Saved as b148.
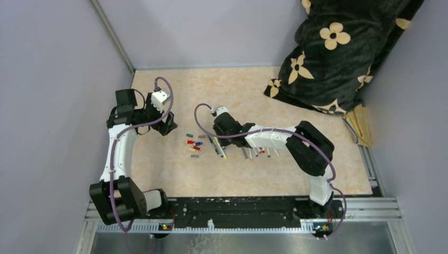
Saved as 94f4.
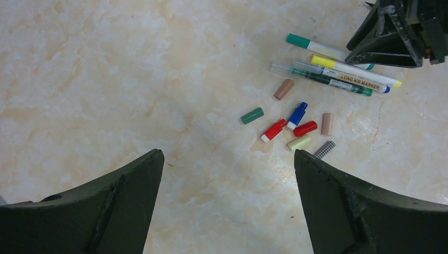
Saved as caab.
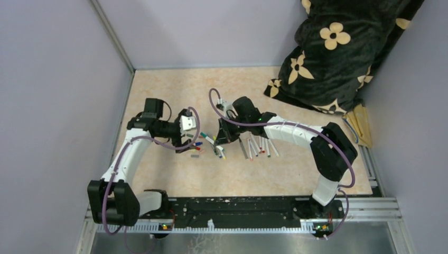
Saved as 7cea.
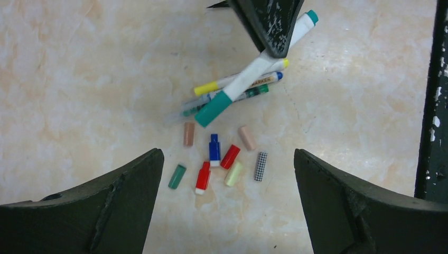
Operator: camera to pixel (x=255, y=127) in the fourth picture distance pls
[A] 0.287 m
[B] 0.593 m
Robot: A
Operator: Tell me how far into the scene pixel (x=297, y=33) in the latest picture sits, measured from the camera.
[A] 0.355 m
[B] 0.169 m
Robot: B
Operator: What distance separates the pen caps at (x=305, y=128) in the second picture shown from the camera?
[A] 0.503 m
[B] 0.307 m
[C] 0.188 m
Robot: B
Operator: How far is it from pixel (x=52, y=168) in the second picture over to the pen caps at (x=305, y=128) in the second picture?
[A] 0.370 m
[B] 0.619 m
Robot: A
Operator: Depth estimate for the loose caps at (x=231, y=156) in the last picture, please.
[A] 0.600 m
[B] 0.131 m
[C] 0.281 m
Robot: C
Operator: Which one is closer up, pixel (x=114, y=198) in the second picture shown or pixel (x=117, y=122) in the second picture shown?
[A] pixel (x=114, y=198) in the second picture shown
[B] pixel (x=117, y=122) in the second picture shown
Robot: A
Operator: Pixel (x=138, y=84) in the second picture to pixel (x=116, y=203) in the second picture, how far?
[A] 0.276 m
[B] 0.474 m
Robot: A
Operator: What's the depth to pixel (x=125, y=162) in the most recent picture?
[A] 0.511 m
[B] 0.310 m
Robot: B
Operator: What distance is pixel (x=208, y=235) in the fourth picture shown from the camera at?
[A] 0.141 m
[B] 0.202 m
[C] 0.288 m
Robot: C
